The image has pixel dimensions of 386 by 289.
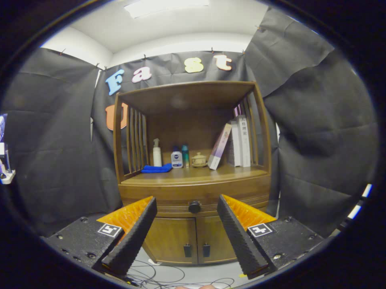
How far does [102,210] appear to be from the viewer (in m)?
0.857

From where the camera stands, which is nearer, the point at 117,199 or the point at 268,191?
the point at 268,191

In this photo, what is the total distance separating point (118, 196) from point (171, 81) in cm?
147.8

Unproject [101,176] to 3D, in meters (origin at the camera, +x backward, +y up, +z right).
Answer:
(-0.983, -0.352, -0.877)

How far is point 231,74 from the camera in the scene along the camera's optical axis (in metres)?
1.256

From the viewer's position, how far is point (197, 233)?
34.8 cm

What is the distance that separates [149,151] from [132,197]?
39.1 centimetres

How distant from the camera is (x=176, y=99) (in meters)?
0.555

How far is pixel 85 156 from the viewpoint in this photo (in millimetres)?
867

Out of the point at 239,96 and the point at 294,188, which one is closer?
the point at 239,96

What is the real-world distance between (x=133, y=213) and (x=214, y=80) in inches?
58.60

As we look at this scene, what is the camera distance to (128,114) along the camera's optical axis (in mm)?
529

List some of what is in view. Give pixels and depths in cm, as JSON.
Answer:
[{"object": "blue cloth", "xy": [156, 169], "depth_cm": 59.4}, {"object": "small lidded cup", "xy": [199, 159], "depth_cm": 65.8}, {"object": "countertop", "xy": [209, 173], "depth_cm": 50.2}, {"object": "small white bottle", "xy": [176, 158], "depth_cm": 69.5}, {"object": "white spray bottle", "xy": [157, 153], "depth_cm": 69.4}, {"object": "brown wooden cabinet", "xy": [193, 188], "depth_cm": 38.3}]

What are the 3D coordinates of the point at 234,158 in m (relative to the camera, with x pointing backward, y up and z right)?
(-0.581, -0.078, 0.195)

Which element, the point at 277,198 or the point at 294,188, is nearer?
the point at 294,188

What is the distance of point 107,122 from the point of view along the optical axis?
3.370ft

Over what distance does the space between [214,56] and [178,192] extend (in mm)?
1847

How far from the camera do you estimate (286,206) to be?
0.708 meters
